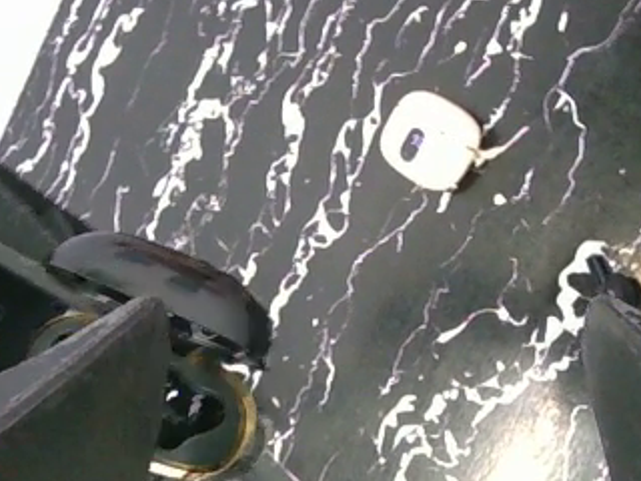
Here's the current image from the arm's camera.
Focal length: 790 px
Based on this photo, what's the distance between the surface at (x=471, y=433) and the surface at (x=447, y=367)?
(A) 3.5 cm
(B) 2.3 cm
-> (A)
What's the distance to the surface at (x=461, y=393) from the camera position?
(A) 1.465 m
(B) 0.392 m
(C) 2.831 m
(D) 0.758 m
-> (B)
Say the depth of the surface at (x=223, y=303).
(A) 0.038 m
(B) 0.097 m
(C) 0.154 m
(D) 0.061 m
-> (C)
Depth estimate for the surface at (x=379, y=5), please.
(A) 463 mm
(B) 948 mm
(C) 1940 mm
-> (A)
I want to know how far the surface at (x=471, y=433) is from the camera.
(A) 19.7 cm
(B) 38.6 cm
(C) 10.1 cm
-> (B)
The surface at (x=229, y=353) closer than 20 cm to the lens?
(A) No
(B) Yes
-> (B)
